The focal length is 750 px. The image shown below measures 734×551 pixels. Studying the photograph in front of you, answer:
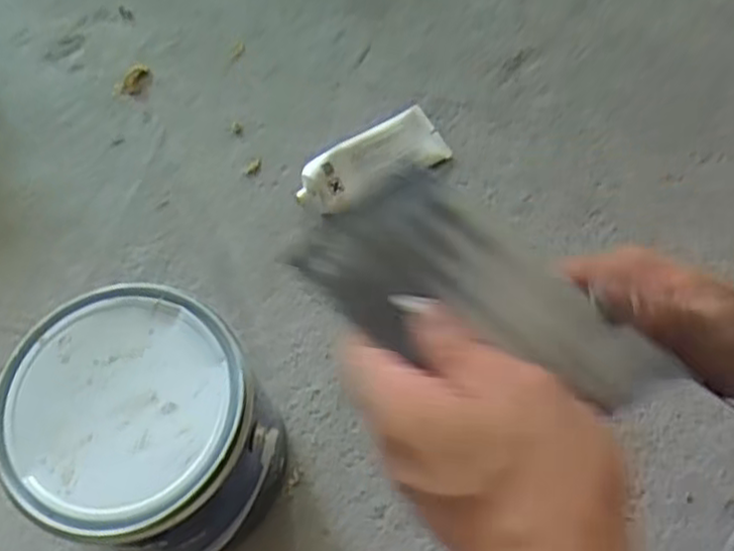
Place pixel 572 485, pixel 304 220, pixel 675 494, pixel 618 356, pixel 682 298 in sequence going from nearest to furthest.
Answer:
pixel 572 485, pixel 618 356, pixel 682 298, pixel 675 494, pixel 304 220

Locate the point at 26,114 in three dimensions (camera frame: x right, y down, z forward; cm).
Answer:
(-30.4, -14.4, 67.0)

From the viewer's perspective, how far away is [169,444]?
0.412m

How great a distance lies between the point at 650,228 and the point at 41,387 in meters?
0.490

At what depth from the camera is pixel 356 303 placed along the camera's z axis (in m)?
0.296

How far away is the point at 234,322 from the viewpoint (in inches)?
23.74

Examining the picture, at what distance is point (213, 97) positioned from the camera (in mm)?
671

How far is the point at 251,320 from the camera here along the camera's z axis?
0.604 metres

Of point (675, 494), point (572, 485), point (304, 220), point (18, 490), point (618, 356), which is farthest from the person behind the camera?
point (304, 220)

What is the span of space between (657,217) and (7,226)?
55.3cm

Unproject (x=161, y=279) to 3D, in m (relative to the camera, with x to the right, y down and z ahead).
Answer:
(-0.169, 0.003, 0.619)

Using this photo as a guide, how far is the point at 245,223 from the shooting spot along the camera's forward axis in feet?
2.097

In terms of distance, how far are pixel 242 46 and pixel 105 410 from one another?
15.12 inches

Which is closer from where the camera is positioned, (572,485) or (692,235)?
(572,485)

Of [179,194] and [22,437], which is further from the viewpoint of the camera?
[179,194]

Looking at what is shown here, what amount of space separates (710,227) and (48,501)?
547 mm

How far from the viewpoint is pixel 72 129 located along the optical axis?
0.672 meters

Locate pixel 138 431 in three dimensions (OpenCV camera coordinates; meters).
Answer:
(-0.127, 0.087, 0.417)

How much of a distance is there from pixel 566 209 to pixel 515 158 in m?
0.064

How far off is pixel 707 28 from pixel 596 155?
0.216 meters

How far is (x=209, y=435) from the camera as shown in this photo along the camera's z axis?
0.411 m

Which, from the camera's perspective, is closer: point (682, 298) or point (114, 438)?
point (682, 298)

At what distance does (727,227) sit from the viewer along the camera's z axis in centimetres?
64.3
